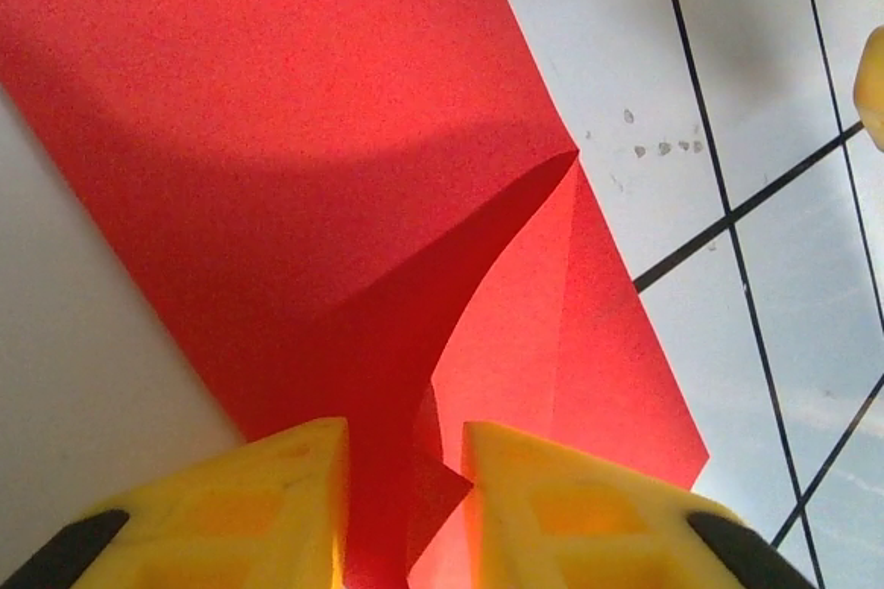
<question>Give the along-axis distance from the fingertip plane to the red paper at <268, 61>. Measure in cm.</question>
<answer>3 centimetres</answer>
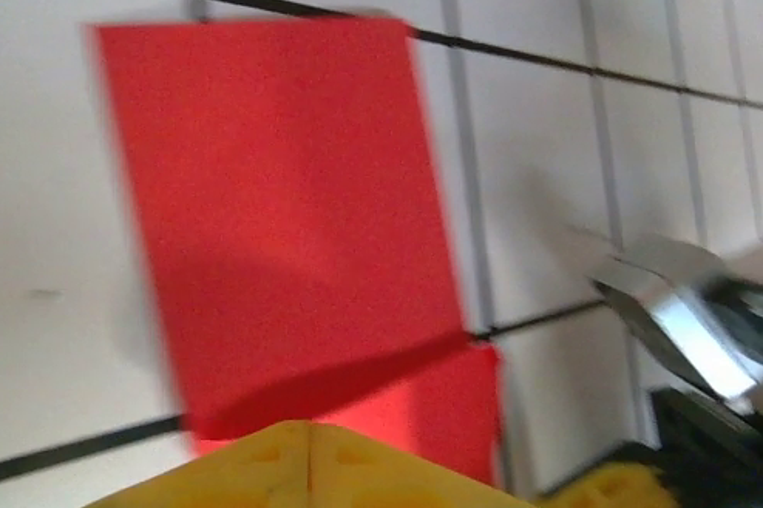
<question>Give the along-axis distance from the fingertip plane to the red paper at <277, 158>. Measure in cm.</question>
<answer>8 centimetres</answer>
